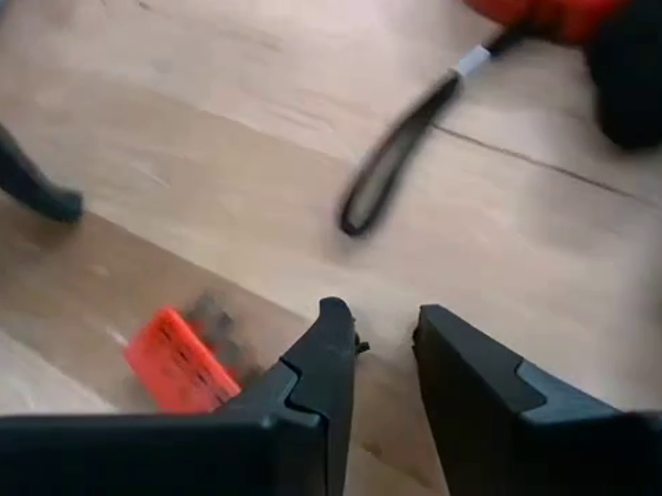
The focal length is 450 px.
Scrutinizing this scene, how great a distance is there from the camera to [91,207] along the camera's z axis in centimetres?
13.6

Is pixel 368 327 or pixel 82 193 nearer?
pixel 368 327

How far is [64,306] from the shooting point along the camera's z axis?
129 mm

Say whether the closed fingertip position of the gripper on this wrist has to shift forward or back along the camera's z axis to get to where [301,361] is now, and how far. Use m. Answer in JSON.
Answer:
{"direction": "back", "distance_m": 0.035}

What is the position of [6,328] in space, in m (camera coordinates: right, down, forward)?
(-0.093, 0.023, 0.132)

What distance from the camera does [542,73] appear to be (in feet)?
0.37

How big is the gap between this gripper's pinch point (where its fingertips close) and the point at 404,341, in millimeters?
6

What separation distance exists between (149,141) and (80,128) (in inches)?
1.05

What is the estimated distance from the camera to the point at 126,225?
0.13m

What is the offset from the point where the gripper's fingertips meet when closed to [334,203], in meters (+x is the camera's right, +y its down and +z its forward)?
(-0.014, -0.030, 0.008)

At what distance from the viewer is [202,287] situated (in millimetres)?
120

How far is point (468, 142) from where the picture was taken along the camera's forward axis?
112 mm

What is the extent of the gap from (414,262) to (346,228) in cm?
1.9

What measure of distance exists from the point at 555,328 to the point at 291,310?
0.201 ft

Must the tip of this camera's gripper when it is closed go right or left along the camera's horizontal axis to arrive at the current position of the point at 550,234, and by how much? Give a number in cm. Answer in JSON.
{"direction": "right", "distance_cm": 3.6}

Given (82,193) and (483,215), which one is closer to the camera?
(483,215)

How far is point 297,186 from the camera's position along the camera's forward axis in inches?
4.77

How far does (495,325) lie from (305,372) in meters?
0.05

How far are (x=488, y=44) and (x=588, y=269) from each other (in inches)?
2.49

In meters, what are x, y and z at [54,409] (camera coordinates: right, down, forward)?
(-0.073, 0.043, 0.121)

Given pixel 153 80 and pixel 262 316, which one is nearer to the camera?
pixel 262 316

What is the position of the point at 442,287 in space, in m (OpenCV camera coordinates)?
(0.026, 0.009, 0.105)

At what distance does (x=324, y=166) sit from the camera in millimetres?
121

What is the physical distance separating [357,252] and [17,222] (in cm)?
10.8

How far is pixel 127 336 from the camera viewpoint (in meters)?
0.12
